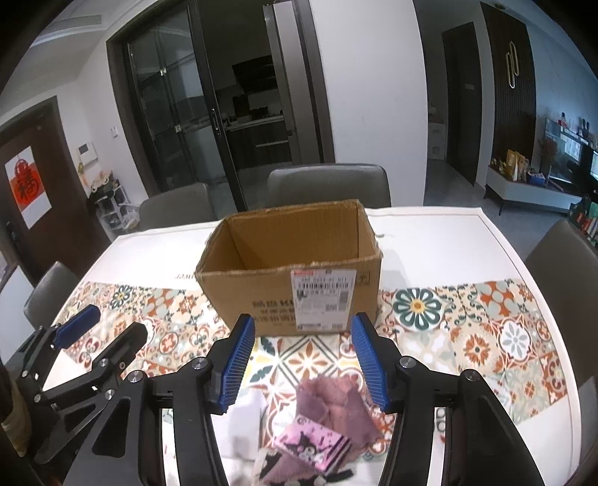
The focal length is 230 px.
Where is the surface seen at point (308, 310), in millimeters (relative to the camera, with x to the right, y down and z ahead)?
(8, 71, 302)

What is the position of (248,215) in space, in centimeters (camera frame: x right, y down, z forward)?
(-9.0, -7.1, 37.6)

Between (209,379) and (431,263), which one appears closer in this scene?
(209,379)

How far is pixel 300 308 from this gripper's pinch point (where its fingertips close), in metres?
0.172

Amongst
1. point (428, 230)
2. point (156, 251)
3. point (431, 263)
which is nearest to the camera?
point (431, 263)

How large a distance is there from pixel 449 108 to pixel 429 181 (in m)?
1.358

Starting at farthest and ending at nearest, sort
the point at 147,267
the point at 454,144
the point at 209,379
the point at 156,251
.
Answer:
the point at 454,144 > the point at 156,251 > the point at 147,267 > the point at 209,379

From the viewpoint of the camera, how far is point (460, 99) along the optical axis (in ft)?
6.184

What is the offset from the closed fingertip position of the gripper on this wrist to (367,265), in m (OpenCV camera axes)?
(0.071, -0.028, 0.117)

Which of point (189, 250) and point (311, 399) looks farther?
point (189, 250)

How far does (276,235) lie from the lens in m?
0.397

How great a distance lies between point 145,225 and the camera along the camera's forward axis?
77.6cm

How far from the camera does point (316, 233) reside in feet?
1.277

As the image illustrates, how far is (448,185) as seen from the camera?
2.171 m

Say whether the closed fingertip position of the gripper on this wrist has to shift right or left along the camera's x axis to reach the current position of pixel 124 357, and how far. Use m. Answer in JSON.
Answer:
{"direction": "left", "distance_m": 0.113}

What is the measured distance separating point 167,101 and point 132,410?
1888 millimetres

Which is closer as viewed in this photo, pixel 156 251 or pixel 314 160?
pixel 156 251

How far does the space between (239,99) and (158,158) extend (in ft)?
7.122

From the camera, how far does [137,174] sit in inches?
58.04

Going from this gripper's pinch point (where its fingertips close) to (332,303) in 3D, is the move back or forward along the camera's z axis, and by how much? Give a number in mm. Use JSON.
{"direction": "forward", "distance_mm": 160}

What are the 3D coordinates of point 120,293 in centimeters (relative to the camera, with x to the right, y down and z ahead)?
(-52.5, 10.3, 50.7)

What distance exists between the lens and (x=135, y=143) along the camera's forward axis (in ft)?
4.347

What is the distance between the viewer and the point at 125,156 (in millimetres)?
1366

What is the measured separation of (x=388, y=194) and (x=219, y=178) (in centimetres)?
140.8

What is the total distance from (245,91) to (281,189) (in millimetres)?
3169

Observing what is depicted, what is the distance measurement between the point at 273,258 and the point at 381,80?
3.909ft

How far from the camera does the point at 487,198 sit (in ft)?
6.127
